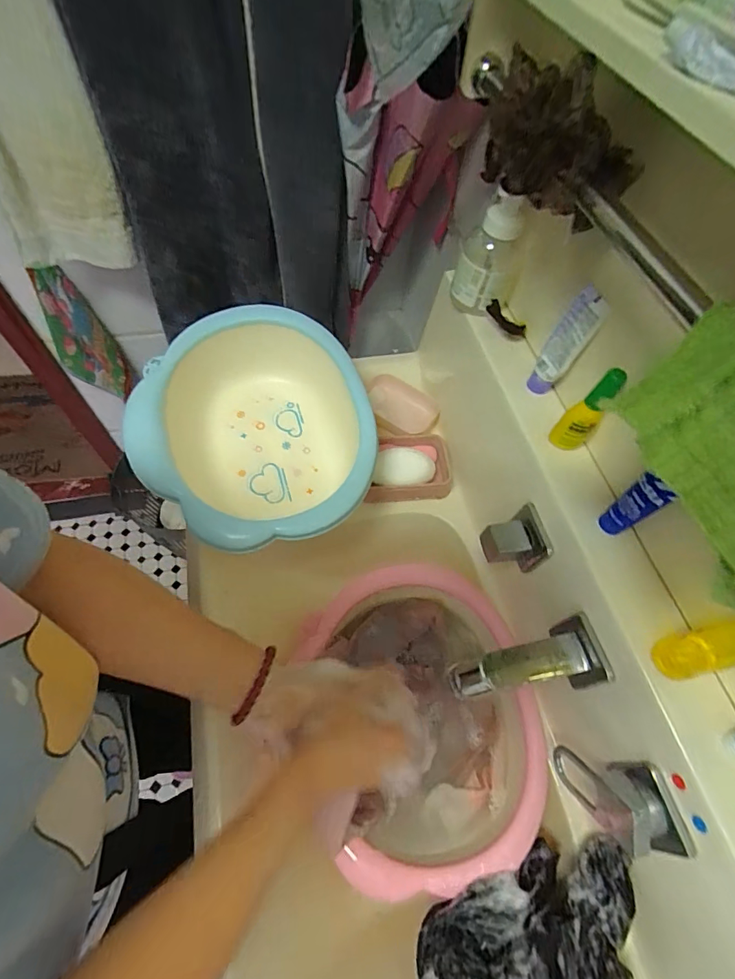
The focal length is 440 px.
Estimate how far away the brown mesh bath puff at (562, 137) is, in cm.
31.8
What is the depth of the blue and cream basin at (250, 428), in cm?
55.7
